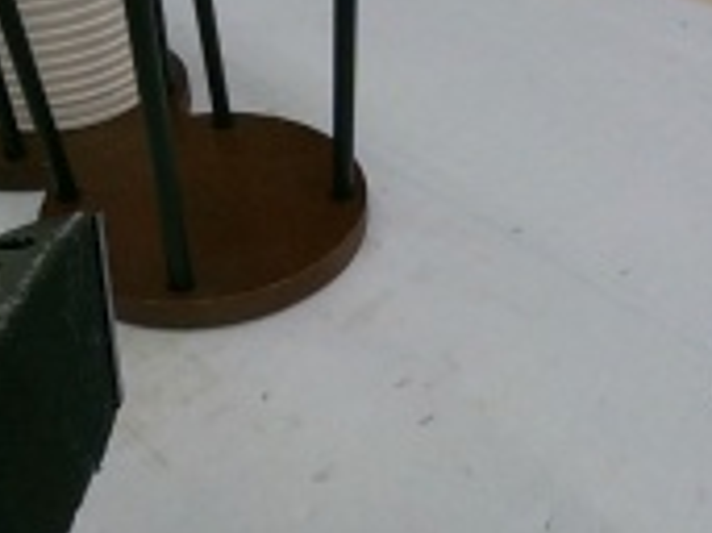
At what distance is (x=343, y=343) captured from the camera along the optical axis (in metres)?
0.261

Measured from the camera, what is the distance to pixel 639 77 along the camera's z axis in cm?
37.9

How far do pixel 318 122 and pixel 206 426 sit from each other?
156 millimetres

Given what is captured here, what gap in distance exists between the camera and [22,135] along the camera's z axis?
330 mm

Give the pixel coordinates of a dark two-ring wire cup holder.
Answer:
(176, 210)

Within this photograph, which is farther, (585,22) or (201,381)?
(585,22)

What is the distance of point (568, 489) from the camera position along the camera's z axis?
220 millimetres

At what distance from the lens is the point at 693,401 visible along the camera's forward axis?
9.51 inches

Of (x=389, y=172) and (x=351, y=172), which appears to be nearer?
(x=351, y=172)

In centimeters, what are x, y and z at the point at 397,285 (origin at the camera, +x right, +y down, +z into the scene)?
(1.3, 0.6, 28.1)

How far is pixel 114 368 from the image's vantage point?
11.9 cm

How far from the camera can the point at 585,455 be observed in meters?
0.228

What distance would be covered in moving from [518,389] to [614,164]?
0.119m

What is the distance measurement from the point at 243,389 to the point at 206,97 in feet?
0.540

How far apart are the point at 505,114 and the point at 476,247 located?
8.6cm

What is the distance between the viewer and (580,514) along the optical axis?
0.214 meters

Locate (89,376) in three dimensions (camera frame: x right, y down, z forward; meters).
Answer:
(-0.032, 0.013, 0.107)

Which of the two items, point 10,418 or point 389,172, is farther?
point 389,172
